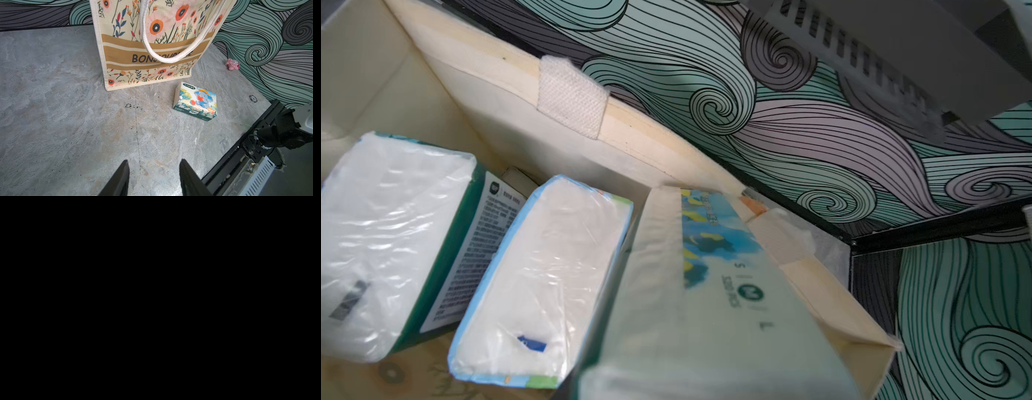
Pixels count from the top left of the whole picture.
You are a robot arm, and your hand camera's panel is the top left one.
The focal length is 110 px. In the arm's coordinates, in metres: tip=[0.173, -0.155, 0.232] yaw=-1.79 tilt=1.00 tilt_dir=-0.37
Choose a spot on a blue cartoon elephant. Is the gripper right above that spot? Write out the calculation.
Blue cartoon elephant: at (196, 102)
Going straight down, the gripper lands at: (133, 165)
Offset right in the picture ≈ 0.189 m
Offset up in the picture ≈ 0.174 m
Picture right, in the arm's axes = (cos(yaw), sin(yaw)) = (cos(-1.79), sin(-1.79)) = (-0.217, -0.976)
Picture up, in the arm's axes = (-sin(yaw), cos(yaw)) = (0.976, -0.217)
Move = offset right × picture right + offset up × picture up = 0.189 × (-0.217, -0.976) + 0.174 × (0.976, -0.217) = (0.129, -0.222) m
Target = tip + move = (0.173, -0.155) + (0.129, -0.222) = (0.302, -0.377) m
Distance to move = √(0.129² + (-0.222)²) = 0.257 m
Lined up (within 0.02 m)? 0.257 ≥ 0.02, so no
